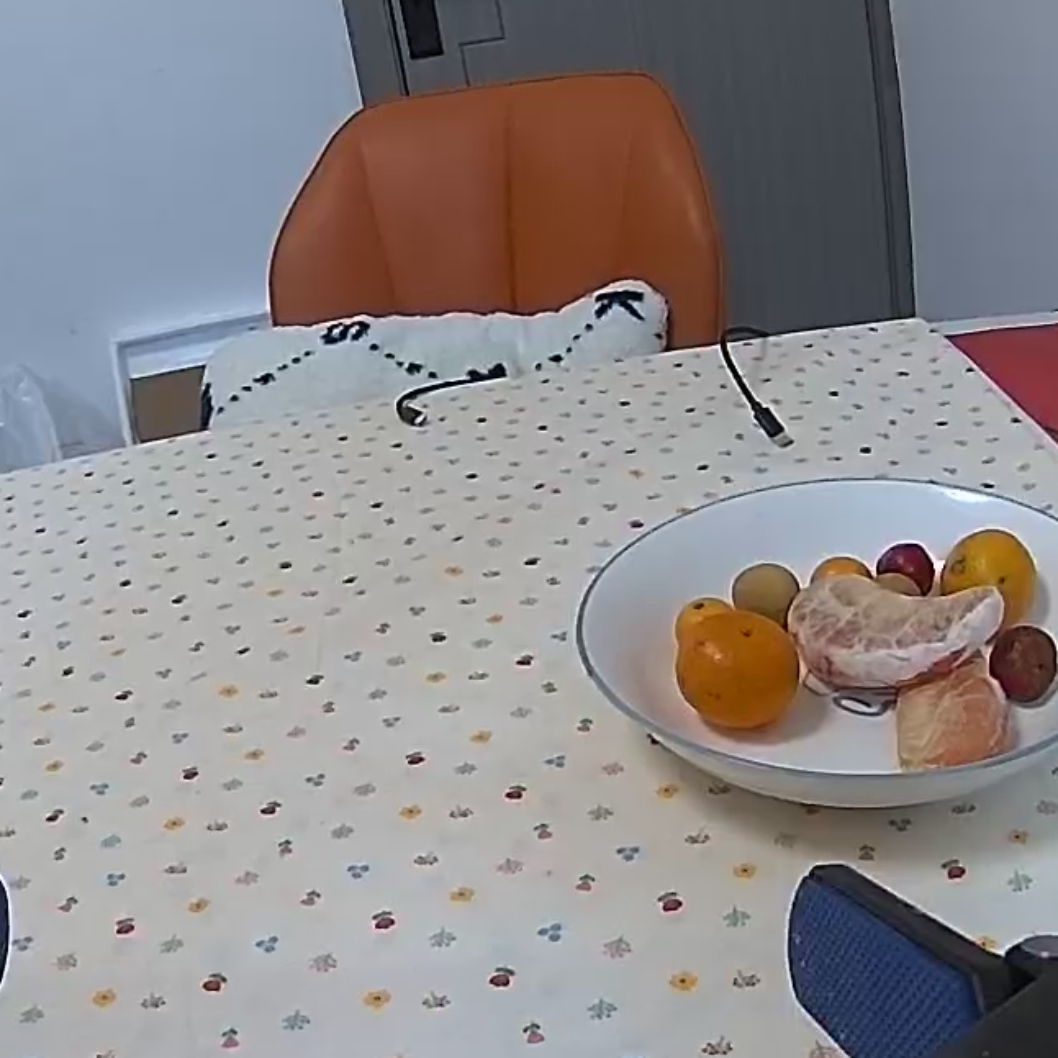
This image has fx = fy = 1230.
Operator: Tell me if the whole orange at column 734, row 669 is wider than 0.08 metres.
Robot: No.
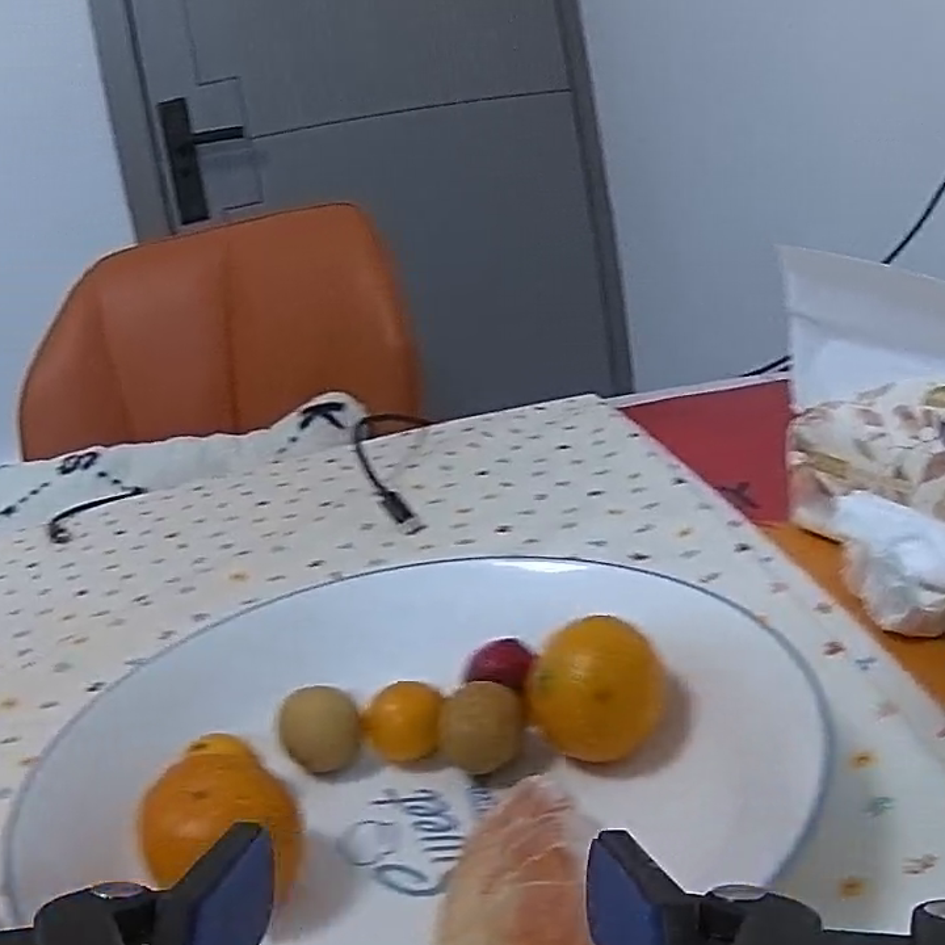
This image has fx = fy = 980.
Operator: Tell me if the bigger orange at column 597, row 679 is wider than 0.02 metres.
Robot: Yes.
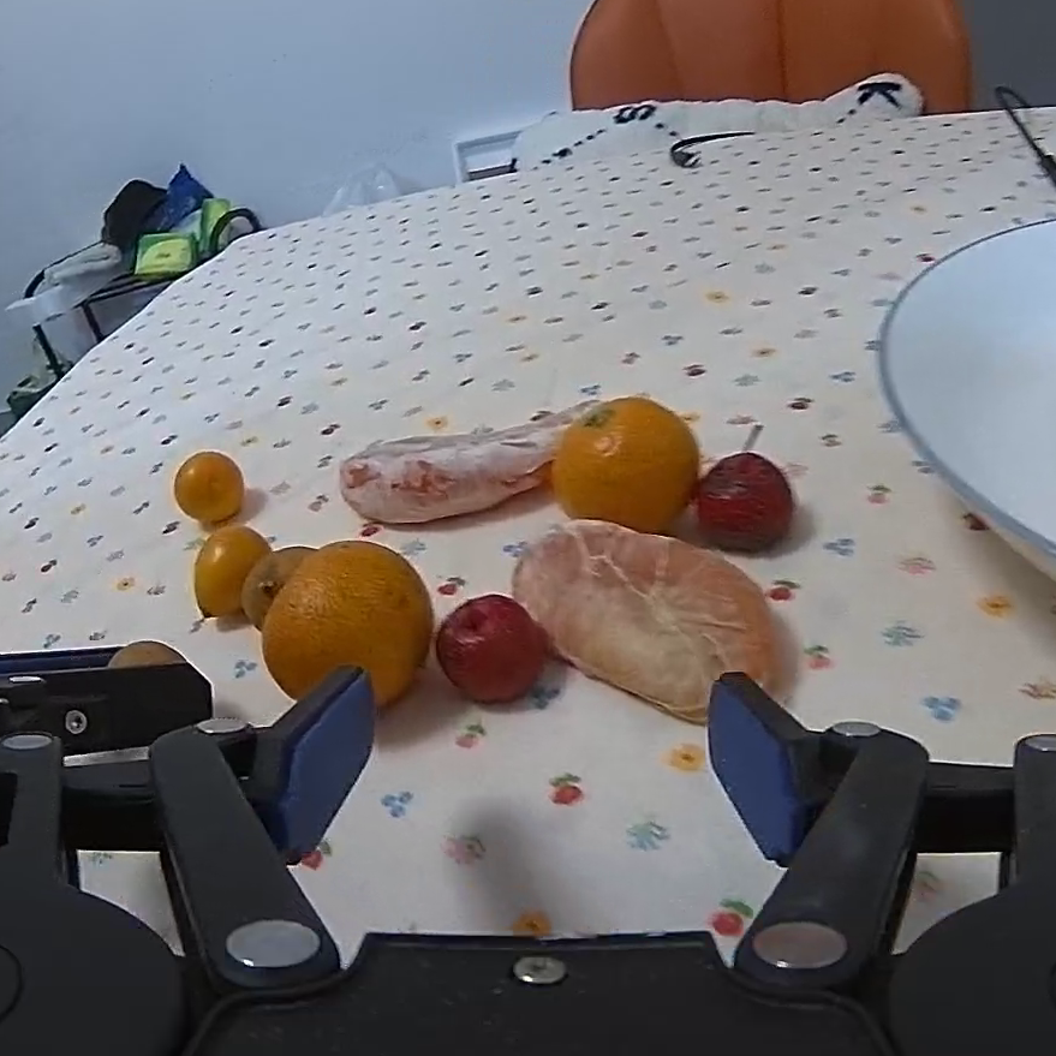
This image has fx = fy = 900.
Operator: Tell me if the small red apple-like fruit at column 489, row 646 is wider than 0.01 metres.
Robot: Yes.
